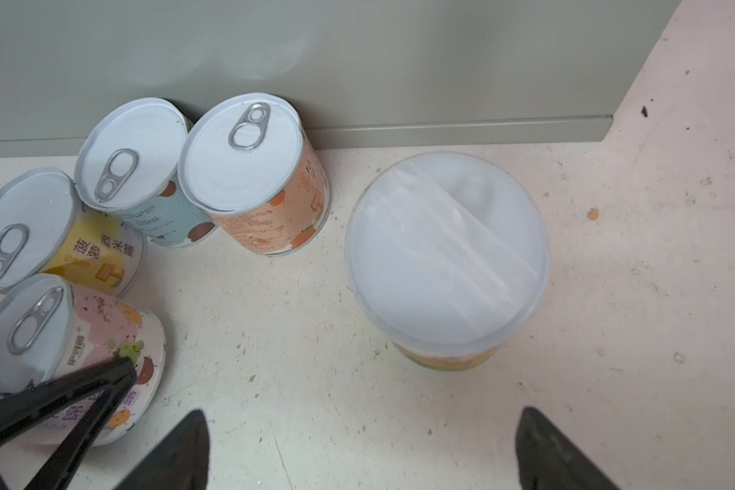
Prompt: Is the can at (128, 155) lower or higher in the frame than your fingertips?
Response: higher

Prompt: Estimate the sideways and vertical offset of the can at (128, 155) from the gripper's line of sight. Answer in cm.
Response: left: 13.6 cm, then up: 1.3 cm

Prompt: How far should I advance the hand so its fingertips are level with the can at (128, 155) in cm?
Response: 16.1 cm

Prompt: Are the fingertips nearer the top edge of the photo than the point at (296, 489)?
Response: yes

